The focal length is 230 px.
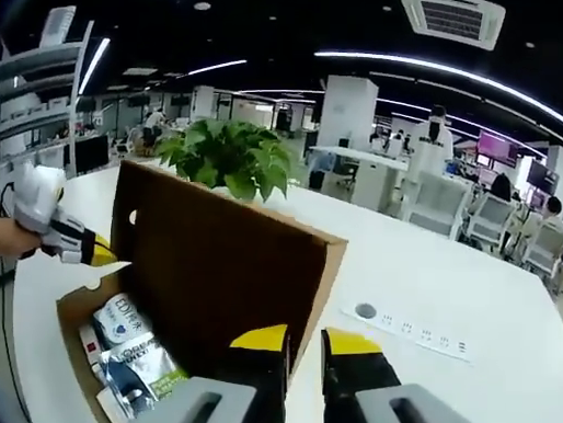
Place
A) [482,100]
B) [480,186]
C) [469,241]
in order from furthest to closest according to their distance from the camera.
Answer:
[482,100], [480,186], [469,241]

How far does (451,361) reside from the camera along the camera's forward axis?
25.0cm

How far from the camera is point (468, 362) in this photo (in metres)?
0.238

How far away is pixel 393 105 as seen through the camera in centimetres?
529.8

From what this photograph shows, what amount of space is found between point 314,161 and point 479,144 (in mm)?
2935

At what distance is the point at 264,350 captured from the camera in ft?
0.260

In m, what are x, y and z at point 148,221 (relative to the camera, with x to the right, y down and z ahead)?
(-0.172, 0.012, 0.263)

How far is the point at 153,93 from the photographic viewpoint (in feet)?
16.811

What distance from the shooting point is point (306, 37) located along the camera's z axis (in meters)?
3.168

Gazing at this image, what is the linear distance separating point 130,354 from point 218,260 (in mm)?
168

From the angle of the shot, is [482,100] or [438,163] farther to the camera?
[482,100]

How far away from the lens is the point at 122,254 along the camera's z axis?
0.285 meters

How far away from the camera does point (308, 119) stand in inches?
226.33

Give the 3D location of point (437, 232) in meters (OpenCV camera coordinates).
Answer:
(1.320, 0.175, 1.640)

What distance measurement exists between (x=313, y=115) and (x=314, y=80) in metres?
0.964

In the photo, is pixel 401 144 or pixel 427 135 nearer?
pixel 427 135

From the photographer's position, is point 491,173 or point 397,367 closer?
point 397,367

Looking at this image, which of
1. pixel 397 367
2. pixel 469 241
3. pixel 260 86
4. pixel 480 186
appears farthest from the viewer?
pixel 260 86

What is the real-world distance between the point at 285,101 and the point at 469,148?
5111 mm

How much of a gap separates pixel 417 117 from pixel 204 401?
6.730 meters

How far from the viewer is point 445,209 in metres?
1.577

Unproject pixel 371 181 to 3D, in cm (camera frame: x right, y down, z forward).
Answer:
(121.5, -41.6, 294.6)

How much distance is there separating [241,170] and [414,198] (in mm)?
1722
